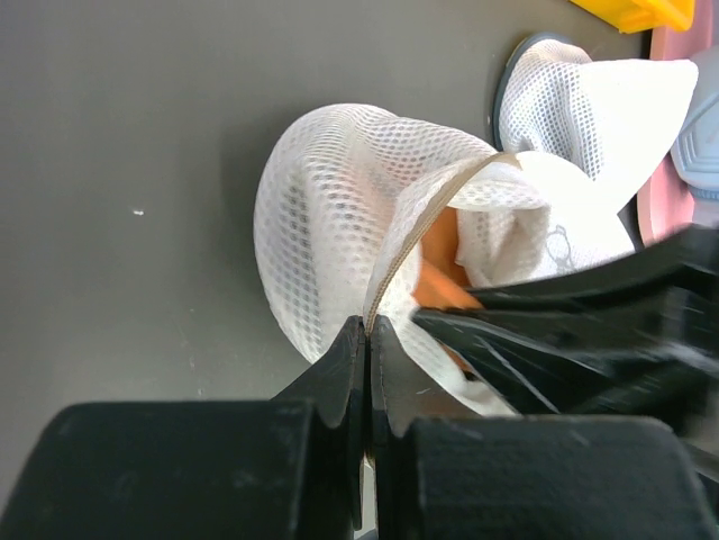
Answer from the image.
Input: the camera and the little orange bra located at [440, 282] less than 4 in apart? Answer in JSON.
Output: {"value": false}
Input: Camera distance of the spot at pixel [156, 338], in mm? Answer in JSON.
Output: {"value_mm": 208}
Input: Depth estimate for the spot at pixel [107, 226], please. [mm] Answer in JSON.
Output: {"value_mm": 191}
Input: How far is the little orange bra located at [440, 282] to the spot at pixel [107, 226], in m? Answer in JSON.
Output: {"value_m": 0.15}
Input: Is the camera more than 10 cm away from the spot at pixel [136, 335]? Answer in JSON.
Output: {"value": true}
